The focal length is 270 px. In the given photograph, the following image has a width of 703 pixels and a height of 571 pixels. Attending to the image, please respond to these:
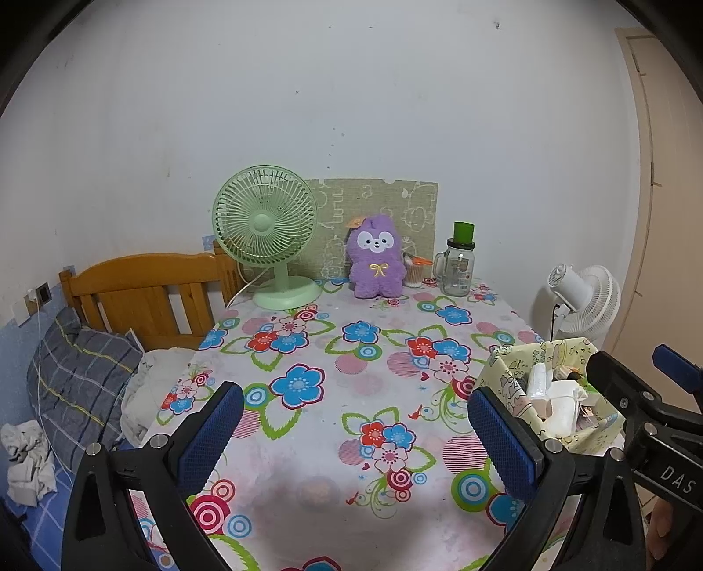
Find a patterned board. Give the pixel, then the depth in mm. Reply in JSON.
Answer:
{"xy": [418, 211], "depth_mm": 719}

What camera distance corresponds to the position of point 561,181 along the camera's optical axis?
0.660m

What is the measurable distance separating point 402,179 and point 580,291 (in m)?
0.666

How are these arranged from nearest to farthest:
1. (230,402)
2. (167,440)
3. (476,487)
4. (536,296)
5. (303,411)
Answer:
1. (167,440)
2. (230,402)
3. (476,487)
4. (303,411)
5. (536,296)

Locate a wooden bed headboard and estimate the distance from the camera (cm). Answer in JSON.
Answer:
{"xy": [145, 286], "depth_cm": 71.6}

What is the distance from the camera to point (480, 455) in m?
0.271

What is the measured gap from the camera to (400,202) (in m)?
0.707

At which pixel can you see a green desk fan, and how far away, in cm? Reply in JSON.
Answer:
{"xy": [268, 237], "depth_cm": 50.2}

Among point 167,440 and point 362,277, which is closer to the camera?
point 167,440

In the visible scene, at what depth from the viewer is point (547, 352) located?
308mm

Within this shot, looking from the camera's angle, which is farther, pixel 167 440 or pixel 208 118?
pixel 208 118

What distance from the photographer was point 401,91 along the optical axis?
0.553 meters

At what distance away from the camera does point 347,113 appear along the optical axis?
22.98 inches

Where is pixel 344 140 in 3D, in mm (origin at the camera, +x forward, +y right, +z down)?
(620, -27, -440)

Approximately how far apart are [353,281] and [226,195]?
36.2cm

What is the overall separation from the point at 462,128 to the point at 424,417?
742 millimetres

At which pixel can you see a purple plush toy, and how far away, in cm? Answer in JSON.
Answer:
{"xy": [376, 263], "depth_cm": 64.8}

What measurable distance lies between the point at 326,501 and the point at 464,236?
0.619 metres

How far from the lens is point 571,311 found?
0.698m

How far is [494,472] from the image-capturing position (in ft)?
0.804

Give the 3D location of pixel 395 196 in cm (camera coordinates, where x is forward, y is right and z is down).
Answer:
(69.9, 11.3, -30.3)
